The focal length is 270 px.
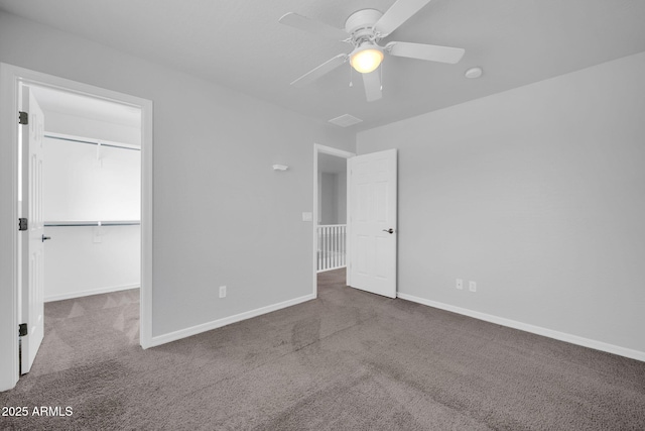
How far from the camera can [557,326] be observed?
2701 millimetres

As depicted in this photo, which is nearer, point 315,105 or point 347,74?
point 347,74

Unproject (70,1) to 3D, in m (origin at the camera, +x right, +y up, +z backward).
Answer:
(-1.66, 1.41, -1.77)

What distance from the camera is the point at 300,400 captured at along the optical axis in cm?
177

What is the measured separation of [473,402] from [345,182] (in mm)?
7590

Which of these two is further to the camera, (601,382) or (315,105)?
(315,105)

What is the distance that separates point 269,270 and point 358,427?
2100 mm

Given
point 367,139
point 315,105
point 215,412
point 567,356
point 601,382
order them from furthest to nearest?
point 367,139 → point 315,105 → point 567,356 → point 601,382 → point 215,412

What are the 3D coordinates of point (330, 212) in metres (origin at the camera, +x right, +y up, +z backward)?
(0.26, 0.10, -9.30)

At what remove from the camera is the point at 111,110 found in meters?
3.64

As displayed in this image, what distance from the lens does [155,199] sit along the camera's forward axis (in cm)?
251

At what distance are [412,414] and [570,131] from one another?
2.93 meters

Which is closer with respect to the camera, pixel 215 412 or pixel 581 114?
pixel 215 412

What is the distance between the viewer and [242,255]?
10.3 feet

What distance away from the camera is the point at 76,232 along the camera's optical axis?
3875 mm

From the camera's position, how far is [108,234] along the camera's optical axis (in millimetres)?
4129

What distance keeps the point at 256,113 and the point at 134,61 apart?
123 cm

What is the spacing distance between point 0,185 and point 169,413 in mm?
1917

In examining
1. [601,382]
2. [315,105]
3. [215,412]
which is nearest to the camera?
[215,412]

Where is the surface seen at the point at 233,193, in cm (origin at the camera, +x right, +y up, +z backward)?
(-101, 25, -305)

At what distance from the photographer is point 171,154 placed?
2602 millimetres

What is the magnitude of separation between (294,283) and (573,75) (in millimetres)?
3765

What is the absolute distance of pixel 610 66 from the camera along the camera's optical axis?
2.42 metres
